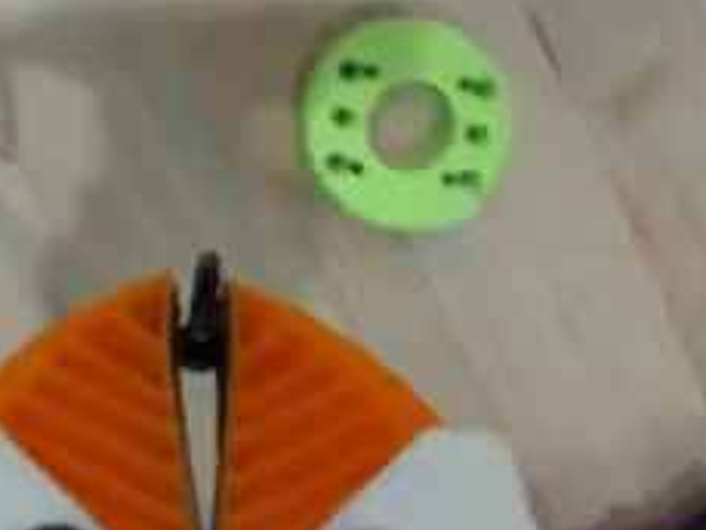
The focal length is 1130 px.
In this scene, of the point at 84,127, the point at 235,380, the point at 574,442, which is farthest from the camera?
the point at 574,442

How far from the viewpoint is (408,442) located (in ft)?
0.545

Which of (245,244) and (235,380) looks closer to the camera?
(235,380)

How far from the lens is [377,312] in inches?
20.33

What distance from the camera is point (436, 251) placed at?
0.517m

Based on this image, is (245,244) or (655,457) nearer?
(245,244)

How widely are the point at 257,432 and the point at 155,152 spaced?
0.327 meters

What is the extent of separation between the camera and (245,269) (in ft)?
1.631

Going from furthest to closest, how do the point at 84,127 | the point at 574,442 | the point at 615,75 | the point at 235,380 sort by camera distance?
the point at 574,442 → the point at 615,75 → the point at 84,127 → the point at 235,380

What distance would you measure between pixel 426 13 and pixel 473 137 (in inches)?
2.21

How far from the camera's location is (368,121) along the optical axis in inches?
19.40

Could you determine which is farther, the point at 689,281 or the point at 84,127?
the point at 689,281

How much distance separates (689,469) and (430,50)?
247mm

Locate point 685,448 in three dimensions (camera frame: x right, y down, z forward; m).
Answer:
(0.156, 0.088, 0.570)

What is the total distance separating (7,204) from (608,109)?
0.267 m

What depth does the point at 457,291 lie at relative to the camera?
1.717 feet

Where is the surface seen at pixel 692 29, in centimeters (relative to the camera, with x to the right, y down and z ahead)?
(14.6, -10.4, 52.3)

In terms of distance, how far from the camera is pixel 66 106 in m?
0.463

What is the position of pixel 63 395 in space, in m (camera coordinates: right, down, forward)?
(-0.043, 0.020, 0.163)

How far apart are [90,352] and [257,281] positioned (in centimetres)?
33.0

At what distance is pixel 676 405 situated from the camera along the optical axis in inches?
22.17

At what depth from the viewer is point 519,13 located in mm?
502

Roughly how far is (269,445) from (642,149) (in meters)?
0.399
